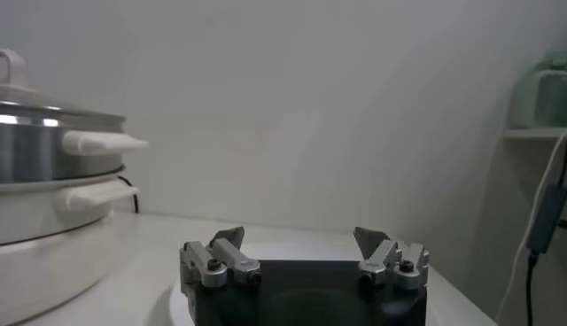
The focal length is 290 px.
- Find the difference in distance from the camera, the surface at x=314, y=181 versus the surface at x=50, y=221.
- 15.5 inches
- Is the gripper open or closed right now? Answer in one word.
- Open
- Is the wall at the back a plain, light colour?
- Yes, it is plain and light-coloured.
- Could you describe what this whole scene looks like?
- A two-fingered gripper reaches over a white surface in front of a plain, pale wall. On the left is a white and metallic stacked pot with a lid and side handles, partly cut off by the edge of the photo. On the right, a greenish object sits on a shelf, with cables hanging nearby.
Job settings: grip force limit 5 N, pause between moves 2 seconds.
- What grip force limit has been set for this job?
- The grip force limit is 5 N.
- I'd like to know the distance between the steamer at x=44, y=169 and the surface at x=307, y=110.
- 19.7 inches
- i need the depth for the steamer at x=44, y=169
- 11.2 inches
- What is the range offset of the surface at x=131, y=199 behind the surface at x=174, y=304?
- 14.9 inches
